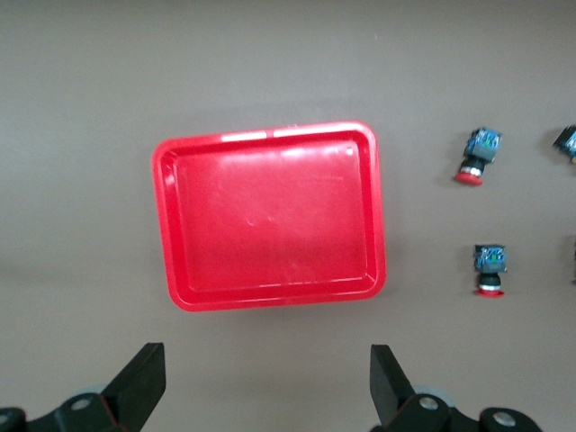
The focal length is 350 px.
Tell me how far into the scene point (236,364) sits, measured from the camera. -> Close to 57.2 cm.
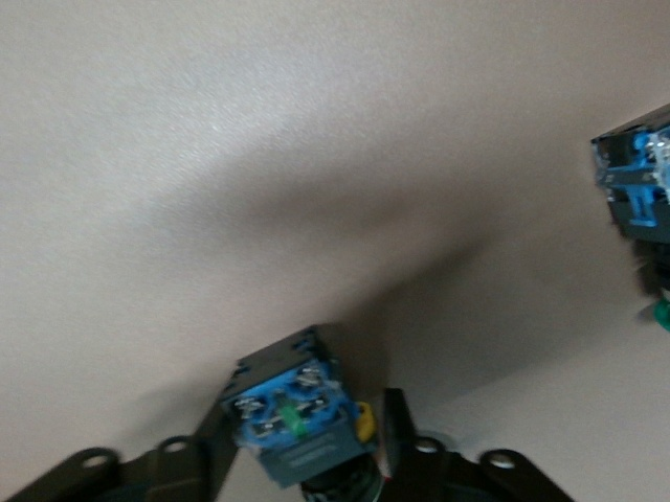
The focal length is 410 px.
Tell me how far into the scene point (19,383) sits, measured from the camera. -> Close to 14.8 cm.
